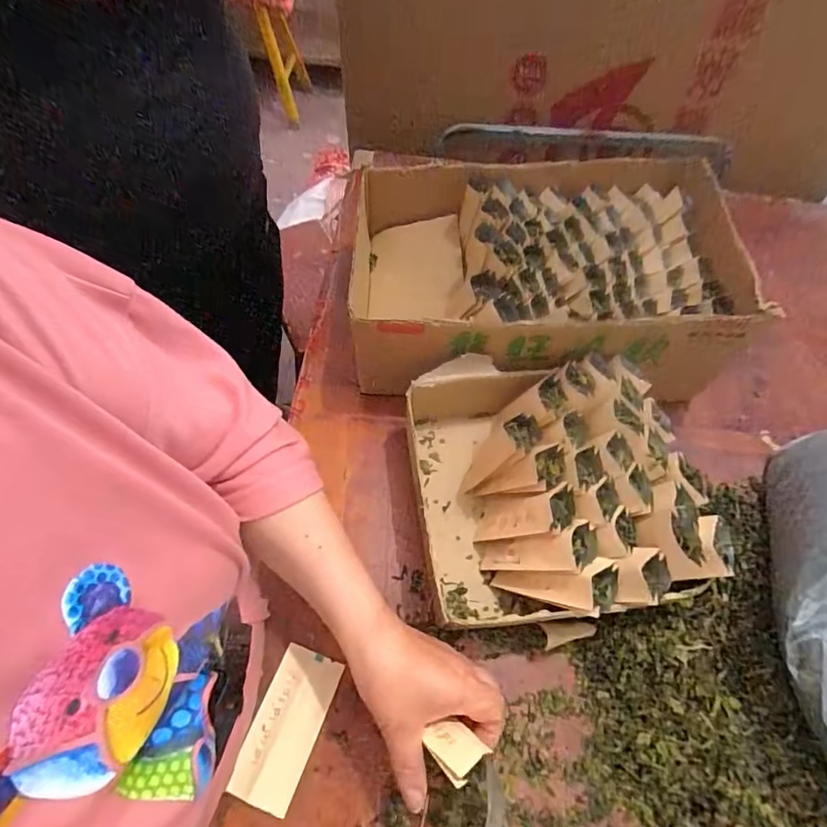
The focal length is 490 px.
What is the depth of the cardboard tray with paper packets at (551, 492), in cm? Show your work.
Opposite edges: (425, 539), (730, 539)
Actual span ≈ 28.3 cm
Span in pixels = 730 − 425 = 305 px
Depth = focal length × actual span ÷ span in pixels = 490 × 28.3 ÷ 305 = 45.5 cm
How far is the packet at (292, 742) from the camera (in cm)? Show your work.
Opposite edges: (317, 653), (252, 806)
Actual span ≈ 13.6 cm
Span in pixels = √((317 − 252)² + (806 − 653)²) = 166 px
Depth = focal length × actual span ÷ span in pixels = 490 × 13.6 ÷ 166 = 40.1 cm
